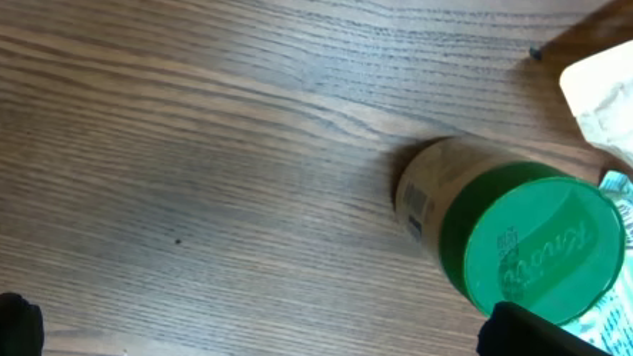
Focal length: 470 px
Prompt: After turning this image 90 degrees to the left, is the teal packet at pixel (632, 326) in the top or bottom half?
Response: top

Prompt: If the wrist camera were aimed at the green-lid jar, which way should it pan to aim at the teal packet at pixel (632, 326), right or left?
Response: right

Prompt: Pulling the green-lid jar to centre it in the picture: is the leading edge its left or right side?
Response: left

